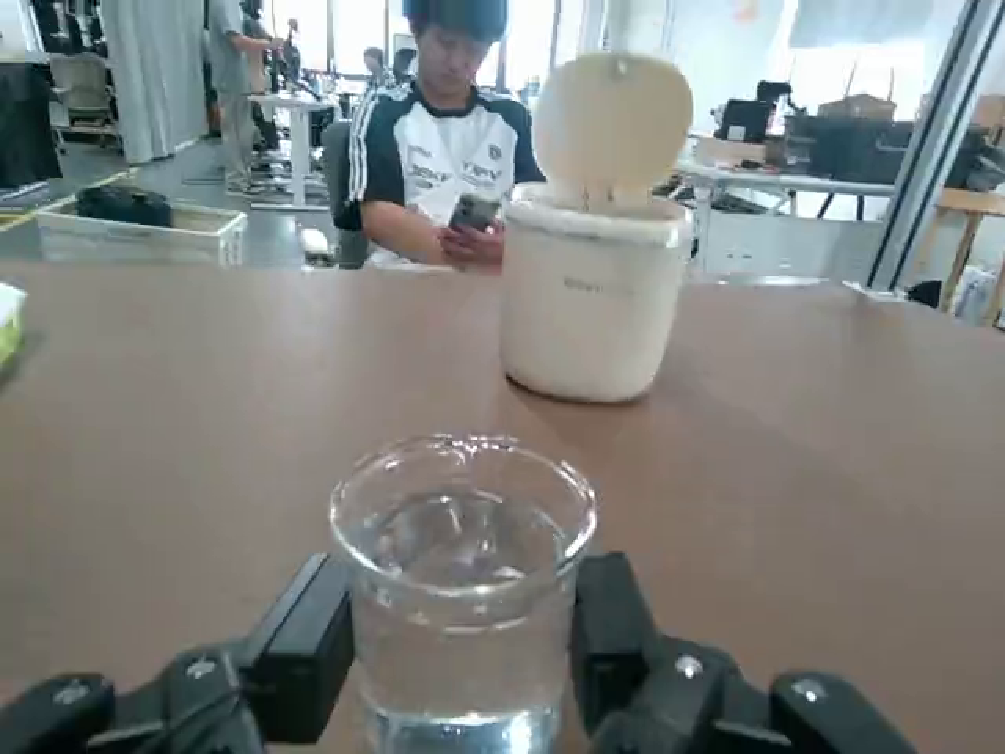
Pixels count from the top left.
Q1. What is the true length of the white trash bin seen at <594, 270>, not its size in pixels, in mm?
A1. 237 mm

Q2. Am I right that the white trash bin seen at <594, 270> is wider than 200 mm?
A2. no

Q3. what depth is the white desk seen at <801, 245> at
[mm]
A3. 2517 mm

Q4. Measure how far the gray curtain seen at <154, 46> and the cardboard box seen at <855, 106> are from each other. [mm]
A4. 5856 mm

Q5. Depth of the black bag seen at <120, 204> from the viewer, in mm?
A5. 1590 mm

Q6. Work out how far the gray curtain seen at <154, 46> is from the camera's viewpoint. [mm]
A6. 5486 mm

